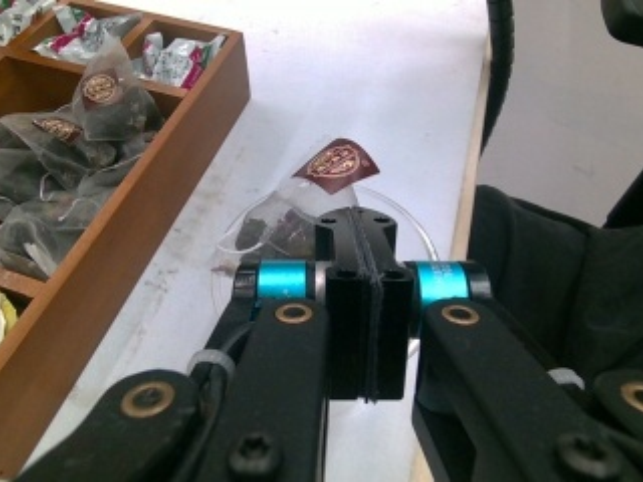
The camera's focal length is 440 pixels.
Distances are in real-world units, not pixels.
Operator: Any idea how far the point at (503, 368) is from the point at (159, 37)? No need to be exact.
Robot: Roughly 291 mm.
Operator: In the actual world, the point at (57, 167) is how far from the point at (455, 332)? No need to be exact.
Robot: Approximately 238 mm.
Operator: Work out how far the wooden box @ (143, 215) is from the camera's viewpoint. No need to be exact.
Robot: I'd say 221 mm.
Operator: Looking at this photo, is the white table cover @ (370, 91) farther from the camera than the point at (159, 37)?
Robot: yes
Operator: For this photo, is the point at (57, 167) or the point at (278, 394) closer to the camera?
Robot: Pretty sure it's the point at (278, 394).
Operator: does the point at (503, 368) sit closer to the lens than the point at (404, 448) does
Robot: yes
Operator: Guess how far the point at (455, 332) is from the lens. No need to be exact.
Robot: 71 mm.
